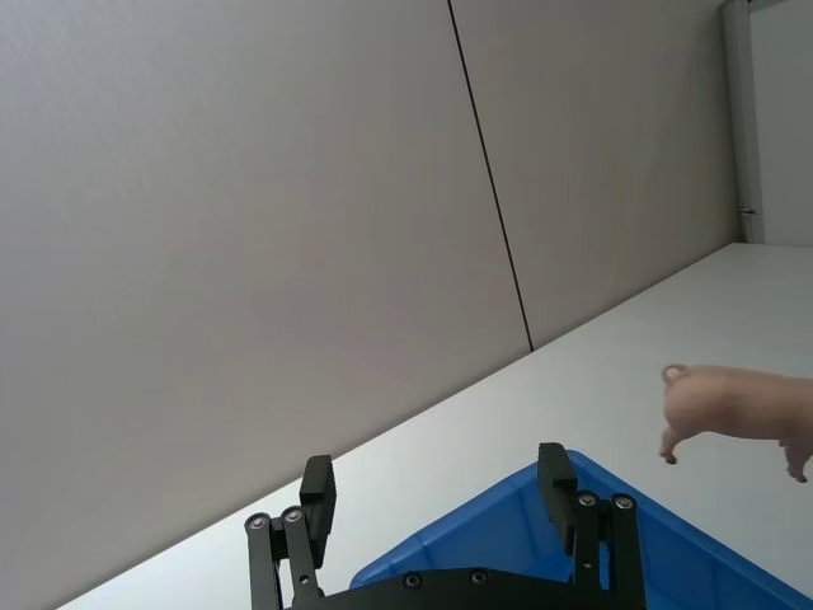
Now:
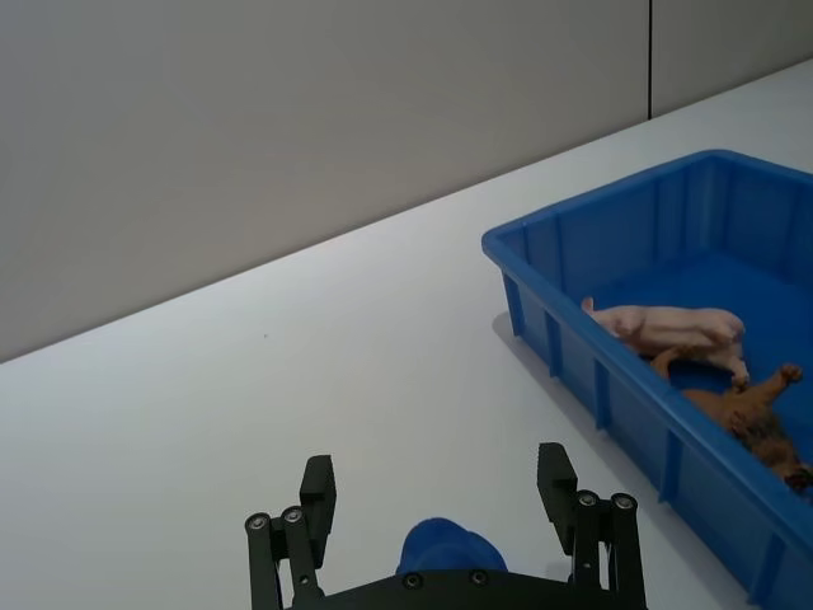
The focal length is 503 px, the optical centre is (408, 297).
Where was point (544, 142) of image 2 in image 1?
[436, 388]
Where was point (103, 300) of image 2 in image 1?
out of view
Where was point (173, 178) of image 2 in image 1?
[43, 492]
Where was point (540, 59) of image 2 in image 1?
[420, 319]
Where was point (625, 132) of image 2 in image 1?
[510, 368]
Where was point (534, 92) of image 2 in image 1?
[418, 346]
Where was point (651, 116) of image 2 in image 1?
[532, 347]
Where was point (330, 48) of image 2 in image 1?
[215, 343]
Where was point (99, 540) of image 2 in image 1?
out of view
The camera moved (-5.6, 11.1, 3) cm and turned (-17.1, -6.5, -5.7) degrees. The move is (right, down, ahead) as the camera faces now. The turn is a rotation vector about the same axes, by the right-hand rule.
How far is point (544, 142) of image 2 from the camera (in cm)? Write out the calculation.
Same point in image 1: (436, 388)
Lens distortion: small
With the camera's turn undone = (436, 388) rotated by (17.1, 6.5, 5.7) degrees = (492, 242)
Parallax in y = 242 - 142 = 100 px
Pixels from centre = 242 - 297 = -55 px
Depth = (focal length * move down - pixels from centre * move ahead) / parallax = (503 * 11.1 - (-55) * 3) / 100 = (5583.3 - (-165)) / 100 = 5748.3 / 100 = 57.5 cm
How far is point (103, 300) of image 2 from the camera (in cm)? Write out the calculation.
Same point in image 1: out of view, so can't triangulate
Estimated depth: about 48.7 cm
